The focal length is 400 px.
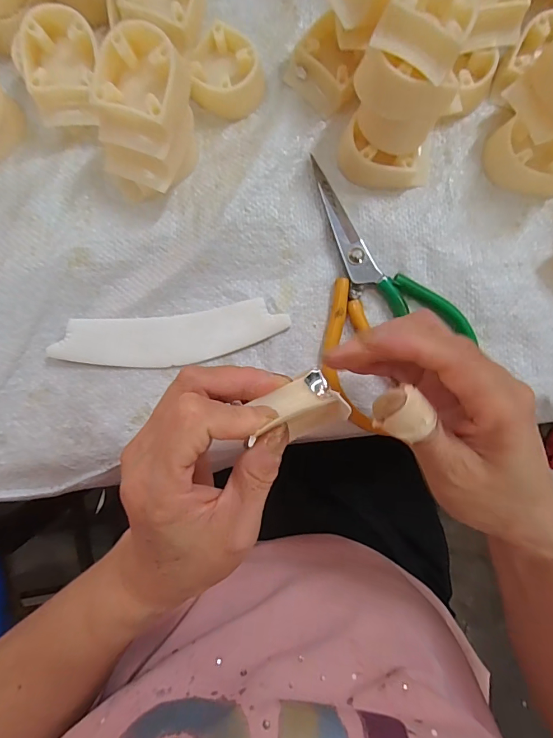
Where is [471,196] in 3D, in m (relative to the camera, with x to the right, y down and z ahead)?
(0.136, -0.120, 0.279)

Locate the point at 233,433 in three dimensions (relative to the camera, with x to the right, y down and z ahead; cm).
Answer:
(-1.7, 2.6, 16.2)

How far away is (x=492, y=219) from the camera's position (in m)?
0.279

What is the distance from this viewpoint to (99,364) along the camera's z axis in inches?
10.72

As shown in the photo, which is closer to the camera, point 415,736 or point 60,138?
point 415,736

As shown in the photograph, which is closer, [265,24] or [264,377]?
[264,377]

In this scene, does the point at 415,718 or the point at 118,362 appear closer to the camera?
the point at 415,718

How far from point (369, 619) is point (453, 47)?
0.325m

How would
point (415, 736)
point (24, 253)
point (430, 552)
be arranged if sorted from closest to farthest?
point (415, 736) < point (24, 253) < point (430, 552)

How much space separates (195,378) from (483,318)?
209 millimetres

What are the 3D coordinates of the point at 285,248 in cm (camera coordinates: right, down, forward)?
(0.6, -8.4, 27.8)

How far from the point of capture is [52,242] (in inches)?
10.56

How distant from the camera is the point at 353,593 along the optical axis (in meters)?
0.255

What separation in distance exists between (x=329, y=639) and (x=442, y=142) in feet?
1.094

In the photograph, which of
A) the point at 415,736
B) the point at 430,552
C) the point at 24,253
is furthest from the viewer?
the point at 430,552

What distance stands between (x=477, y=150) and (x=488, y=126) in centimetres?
1.9

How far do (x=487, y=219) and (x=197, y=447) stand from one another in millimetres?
255

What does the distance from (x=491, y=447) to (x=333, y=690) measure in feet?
0.500

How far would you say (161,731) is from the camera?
0.571 ft

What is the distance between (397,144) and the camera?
25.6 centimetres

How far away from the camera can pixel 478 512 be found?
0.586 feet

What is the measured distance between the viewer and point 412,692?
205 millimetres

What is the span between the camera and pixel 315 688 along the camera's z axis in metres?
0.207
